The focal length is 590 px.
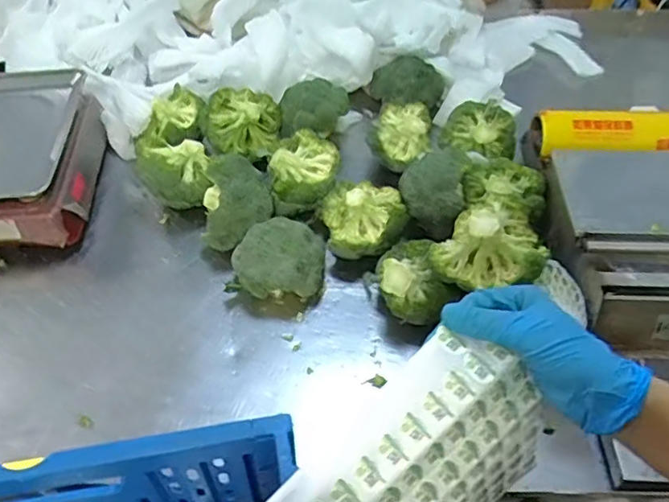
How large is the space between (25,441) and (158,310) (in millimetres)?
221

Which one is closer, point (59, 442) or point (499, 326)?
point (499, 326)

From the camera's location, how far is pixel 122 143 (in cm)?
108.2

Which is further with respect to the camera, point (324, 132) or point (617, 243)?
point (324, 132)

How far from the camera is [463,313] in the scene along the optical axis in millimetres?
425

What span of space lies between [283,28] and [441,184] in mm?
452

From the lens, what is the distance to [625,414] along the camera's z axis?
0.391 m

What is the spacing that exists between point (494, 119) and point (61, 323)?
734mm

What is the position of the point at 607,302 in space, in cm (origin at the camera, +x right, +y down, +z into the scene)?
(31.9, 6.1, 68.2)

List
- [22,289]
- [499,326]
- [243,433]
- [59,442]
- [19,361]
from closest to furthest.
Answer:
1. [499,326]
2. [243,433]
3. [59,442]
4. [19,361]
5. [22,289]

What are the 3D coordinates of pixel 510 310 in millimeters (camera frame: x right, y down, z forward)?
(129, 43, 429)

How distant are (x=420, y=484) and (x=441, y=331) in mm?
108

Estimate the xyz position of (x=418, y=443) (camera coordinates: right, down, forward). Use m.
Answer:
(0.057, 0.130, 0.397)

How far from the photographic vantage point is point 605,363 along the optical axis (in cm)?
39.3

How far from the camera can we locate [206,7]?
4.062ft

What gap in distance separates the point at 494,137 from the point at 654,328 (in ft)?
1.357

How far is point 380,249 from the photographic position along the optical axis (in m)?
0.836

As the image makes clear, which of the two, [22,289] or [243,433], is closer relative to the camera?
[243,433]

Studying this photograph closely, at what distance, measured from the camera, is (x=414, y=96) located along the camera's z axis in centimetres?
113.2

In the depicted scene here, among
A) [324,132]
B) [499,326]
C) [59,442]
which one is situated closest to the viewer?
[499,326]

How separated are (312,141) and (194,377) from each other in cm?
39.8

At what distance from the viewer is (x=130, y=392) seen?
2.402ft

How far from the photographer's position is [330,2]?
1127mm
